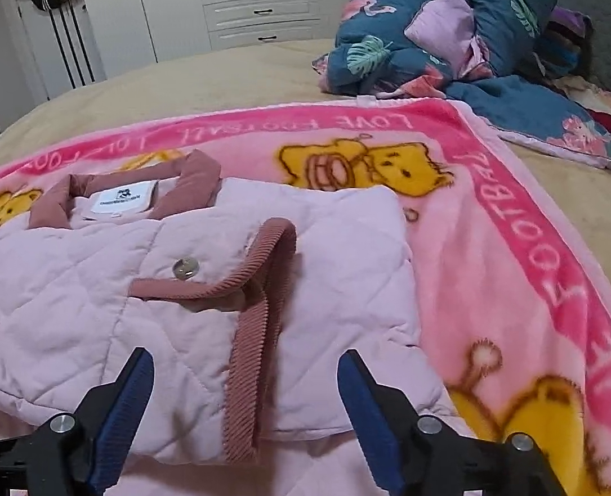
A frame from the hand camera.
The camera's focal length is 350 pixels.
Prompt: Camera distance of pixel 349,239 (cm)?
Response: 23.9 cm.

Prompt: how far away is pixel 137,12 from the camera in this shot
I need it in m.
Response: 1.785 m.

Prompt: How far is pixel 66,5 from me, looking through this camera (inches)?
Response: 75.5 in.

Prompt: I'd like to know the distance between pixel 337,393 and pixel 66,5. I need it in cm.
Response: 348.9 cm.

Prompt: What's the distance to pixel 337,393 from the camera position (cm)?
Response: 16.8 cm.

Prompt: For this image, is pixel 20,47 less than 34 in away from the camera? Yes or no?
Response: No.

